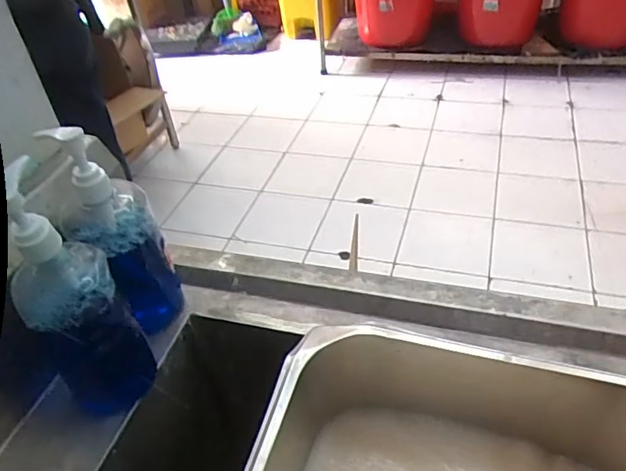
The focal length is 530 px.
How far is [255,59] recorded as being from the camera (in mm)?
2796

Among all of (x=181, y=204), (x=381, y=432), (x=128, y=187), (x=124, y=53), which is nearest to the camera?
(x=128, y=187)

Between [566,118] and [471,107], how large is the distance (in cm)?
38.8

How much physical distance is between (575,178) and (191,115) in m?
1.571

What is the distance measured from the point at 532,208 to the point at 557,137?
0.500 meters

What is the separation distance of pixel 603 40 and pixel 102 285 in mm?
2547

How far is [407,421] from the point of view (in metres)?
0.498

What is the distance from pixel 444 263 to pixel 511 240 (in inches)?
9.52

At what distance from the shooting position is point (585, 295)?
1.524 m

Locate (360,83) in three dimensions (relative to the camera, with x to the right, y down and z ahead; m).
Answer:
(0.225, -0.722, 2.509)

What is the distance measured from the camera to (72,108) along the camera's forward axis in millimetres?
1518

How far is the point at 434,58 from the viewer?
254.9 cm

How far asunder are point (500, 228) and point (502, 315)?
1370mm

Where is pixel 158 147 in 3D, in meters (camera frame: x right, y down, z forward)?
(-0.624, -0.354, 2.125)

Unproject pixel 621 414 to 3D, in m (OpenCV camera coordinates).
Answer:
(0.245, 0.142, 0.417)

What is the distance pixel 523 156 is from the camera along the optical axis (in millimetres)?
2030

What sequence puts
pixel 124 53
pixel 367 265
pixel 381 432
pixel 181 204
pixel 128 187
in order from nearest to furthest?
1. pixel 128 187
2. pixel 381 432
3. pixel 367 265
4. pixel 181 204
5. pixel 124 53

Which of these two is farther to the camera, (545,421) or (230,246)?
(230,246)

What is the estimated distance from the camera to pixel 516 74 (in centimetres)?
244.5

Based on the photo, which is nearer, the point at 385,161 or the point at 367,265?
the point at 367,265

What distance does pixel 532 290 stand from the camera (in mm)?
1565

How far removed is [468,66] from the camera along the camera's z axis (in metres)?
2.511

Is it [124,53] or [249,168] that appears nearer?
[249,168]
